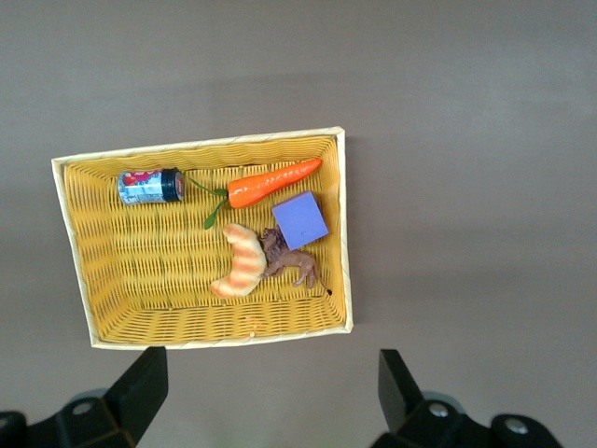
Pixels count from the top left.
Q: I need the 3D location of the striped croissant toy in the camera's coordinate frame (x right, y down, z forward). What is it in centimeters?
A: [-7.5, 5.6, 52.7]
